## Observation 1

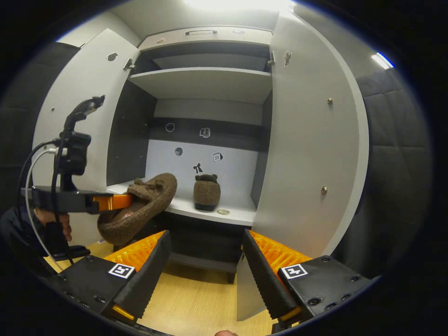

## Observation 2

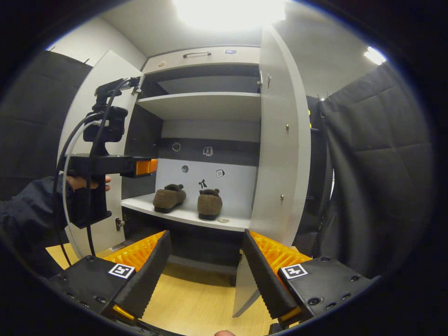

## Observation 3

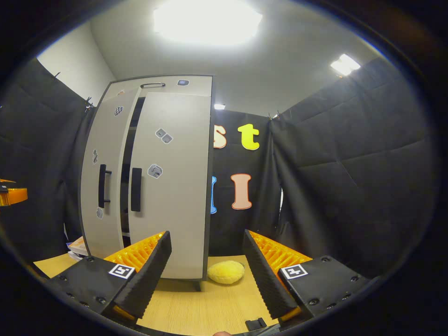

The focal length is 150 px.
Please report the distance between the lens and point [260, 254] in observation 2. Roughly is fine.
96 mm or so.
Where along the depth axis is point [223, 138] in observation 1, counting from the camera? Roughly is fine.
The depth is 622 mm.
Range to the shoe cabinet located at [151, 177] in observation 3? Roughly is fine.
It's roughly 420 mm from the lens.
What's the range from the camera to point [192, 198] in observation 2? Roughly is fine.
703 mm or so.
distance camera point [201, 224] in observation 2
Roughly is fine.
Estimated at 407 mm.
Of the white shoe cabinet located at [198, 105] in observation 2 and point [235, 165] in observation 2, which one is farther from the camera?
Point [235, 165] in observation 2 lies farther out.
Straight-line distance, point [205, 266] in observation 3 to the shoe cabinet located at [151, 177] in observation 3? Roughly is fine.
The distance is about 409 mm.
